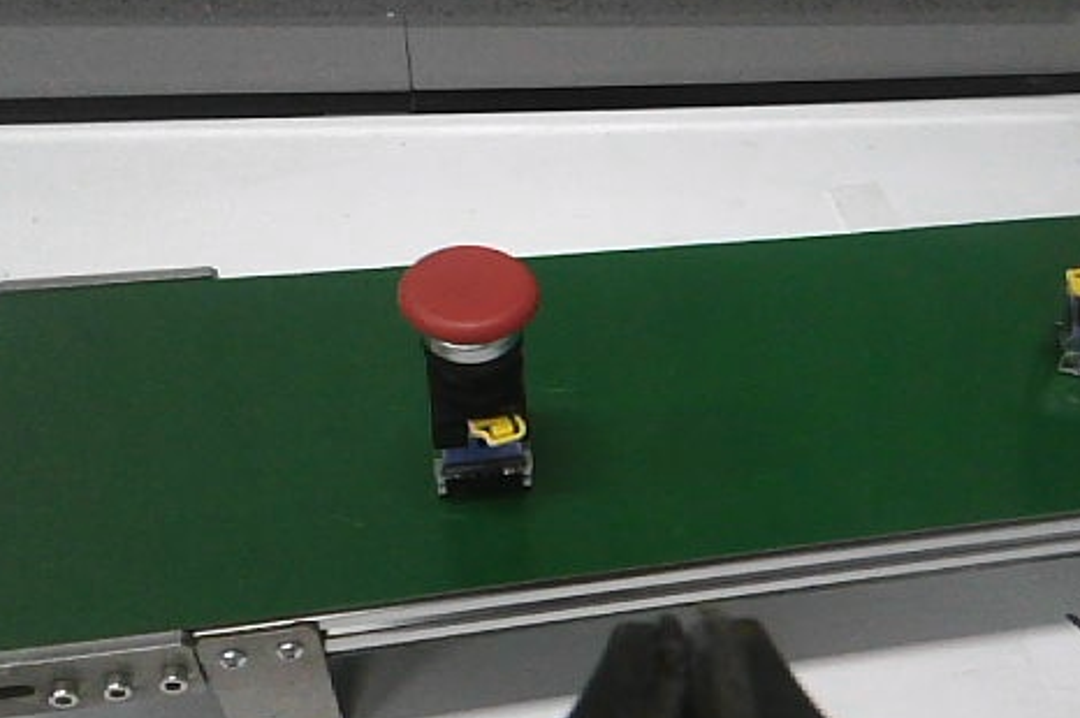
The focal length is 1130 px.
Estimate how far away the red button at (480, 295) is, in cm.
30.9
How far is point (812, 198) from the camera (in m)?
0.590
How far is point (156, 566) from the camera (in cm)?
33.2
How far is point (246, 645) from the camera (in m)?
0.325
